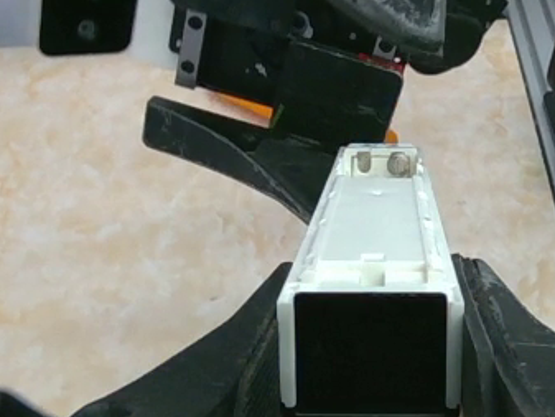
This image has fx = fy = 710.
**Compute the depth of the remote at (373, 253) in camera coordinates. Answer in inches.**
About 5.0 inches

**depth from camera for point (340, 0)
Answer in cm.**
About 22.2 centimeters

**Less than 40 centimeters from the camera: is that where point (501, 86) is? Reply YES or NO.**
NO

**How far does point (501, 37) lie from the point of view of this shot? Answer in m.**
About 0.793 meters

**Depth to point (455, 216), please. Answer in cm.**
About 63.3 centimeters

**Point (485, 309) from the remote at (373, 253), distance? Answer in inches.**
About 0.9 inches

